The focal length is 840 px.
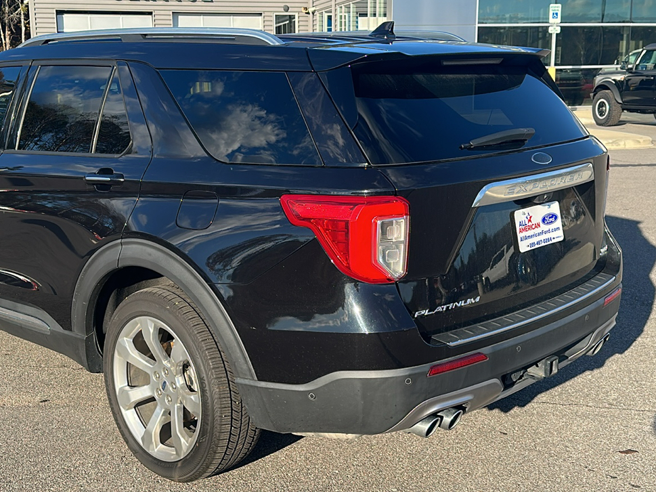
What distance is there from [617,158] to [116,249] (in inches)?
507

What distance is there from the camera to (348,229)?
2.81m

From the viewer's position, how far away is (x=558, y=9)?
63.5ft

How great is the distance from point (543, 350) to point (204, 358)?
1.31 metres

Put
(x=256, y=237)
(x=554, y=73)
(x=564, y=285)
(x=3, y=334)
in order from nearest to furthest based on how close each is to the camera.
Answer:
(x=256, y=237) → (x=564, y=285) → (x=3, y=334) → (x=554, y=73)

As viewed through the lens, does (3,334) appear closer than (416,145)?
No

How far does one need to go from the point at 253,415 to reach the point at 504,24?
2517 centimetres

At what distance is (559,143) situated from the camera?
3.55 meters

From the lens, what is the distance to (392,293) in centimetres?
285

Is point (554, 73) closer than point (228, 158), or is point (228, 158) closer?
point (228, 158)

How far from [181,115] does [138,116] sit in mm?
253

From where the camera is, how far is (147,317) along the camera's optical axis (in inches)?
130

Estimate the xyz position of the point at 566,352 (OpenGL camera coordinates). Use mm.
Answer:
(973, -434, -3492)

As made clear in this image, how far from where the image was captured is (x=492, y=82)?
3.55 meters

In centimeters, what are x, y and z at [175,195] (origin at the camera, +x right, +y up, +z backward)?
(-59, 19, -320)

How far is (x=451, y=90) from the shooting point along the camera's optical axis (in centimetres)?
331

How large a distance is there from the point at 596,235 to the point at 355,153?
4.75 ft

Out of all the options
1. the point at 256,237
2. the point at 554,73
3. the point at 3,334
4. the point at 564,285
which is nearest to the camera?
the point at 256,237

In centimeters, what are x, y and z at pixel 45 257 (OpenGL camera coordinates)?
(-129, -5, -379)

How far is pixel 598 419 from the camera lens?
13.2 ft

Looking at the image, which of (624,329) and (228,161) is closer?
(228,161)

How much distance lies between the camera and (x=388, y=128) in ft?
9.82

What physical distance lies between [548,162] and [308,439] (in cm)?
162
